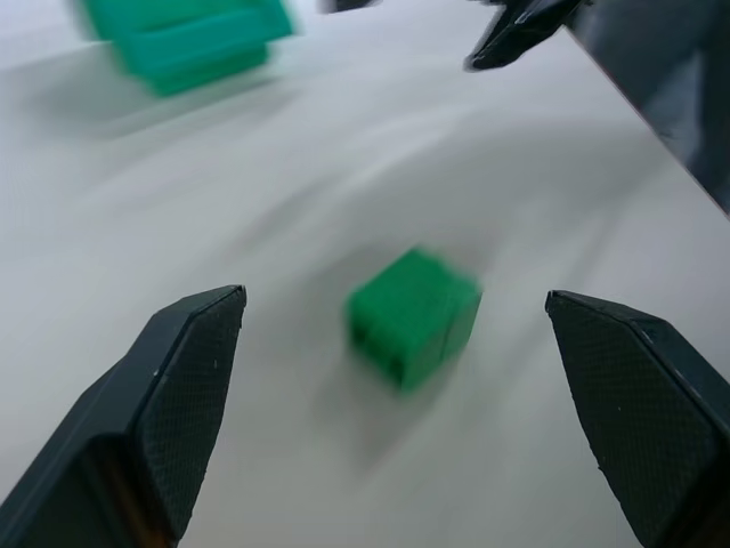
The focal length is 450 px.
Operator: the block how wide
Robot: Just about 4.7 centimeters.
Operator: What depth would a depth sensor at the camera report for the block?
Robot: It's about 15.6 centimeters away.
